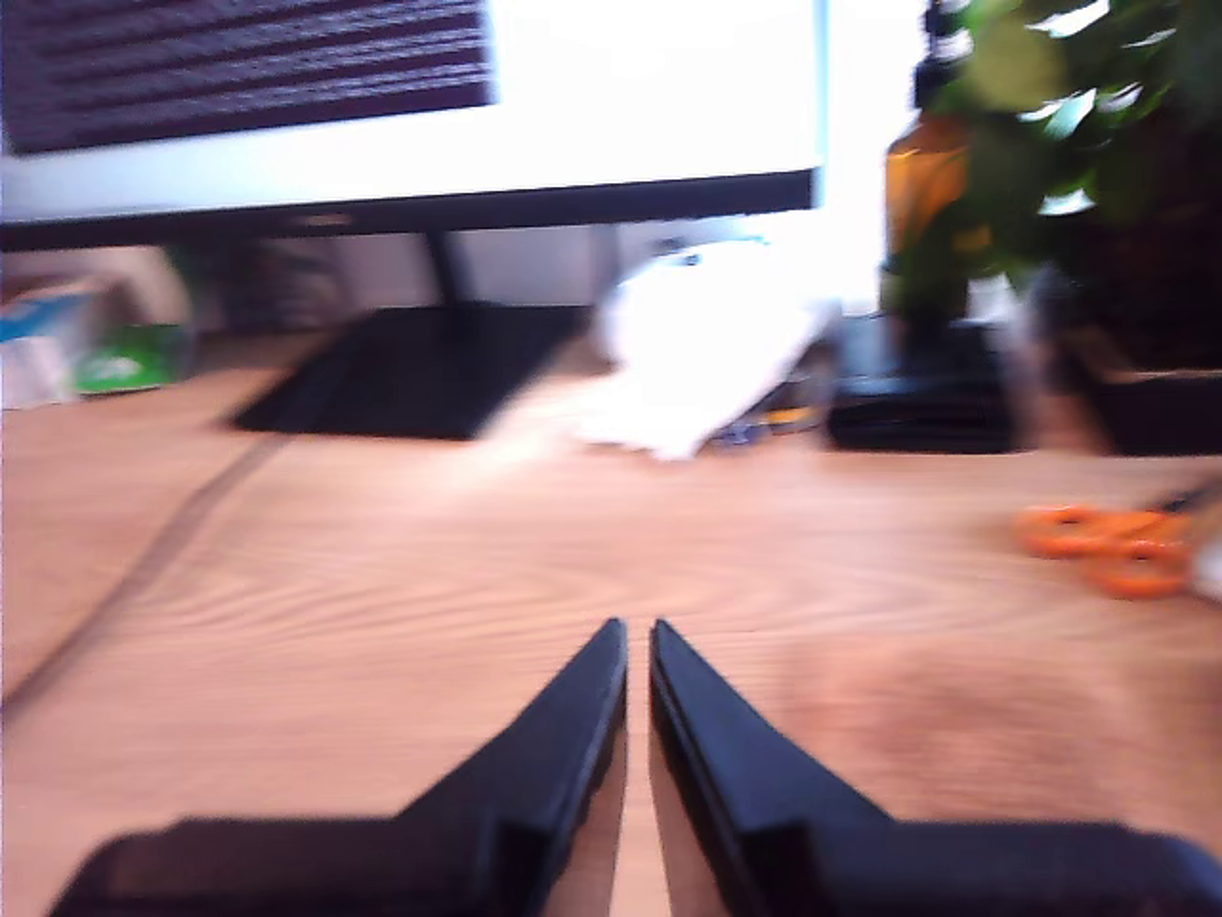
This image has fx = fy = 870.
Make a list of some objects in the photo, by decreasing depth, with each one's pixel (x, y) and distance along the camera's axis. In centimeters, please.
- black plastic stand: [440, 371]; 55.8 cm
- computer monitor: [126, 121]; 49.9 cm
- amber glass bottle: [925, 281]; 47.0 cm
- white plastic bag: [695, 337]; 46.2 cm
- black plastic stand: [944, 390]; 40.9 cm
- black plant pot: [1144, 405]; 37.0 cm
- green leafy plant: [1112, 111]; 35.2 cm
- orange scissors: [1131, 553]; 32.4 cm

